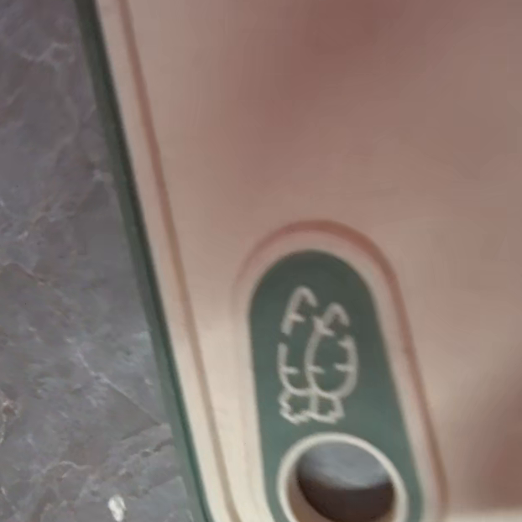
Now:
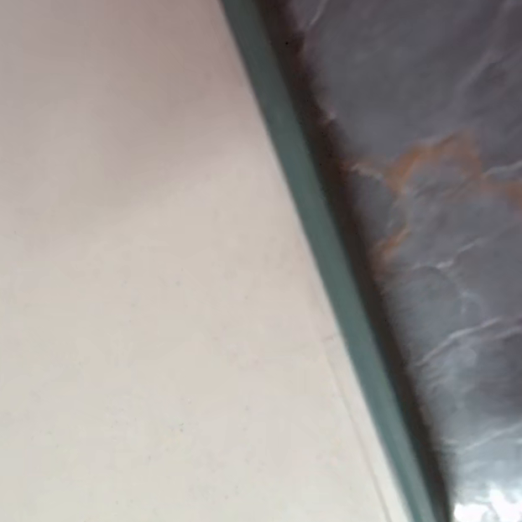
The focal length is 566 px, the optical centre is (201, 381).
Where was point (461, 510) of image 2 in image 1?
out of view
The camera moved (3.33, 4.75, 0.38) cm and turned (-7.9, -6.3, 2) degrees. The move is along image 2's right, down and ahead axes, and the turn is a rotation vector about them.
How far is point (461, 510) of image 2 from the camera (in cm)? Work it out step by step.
Match in image 1: out of view, so can't triangulate
Estimated depth ≈ 13.3 cm
